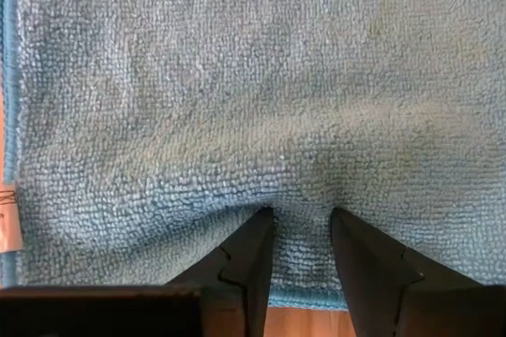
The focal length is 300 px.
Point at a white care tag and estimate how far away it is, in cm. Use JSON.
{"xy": [2, 223], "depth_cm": 10.0}
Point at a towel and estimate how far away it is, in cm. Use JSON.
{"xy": [200, 110], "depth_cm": 11.3}
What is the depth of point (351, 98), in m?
0.115
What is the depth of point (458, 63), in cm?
12.0
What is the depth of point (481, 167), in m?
0.114
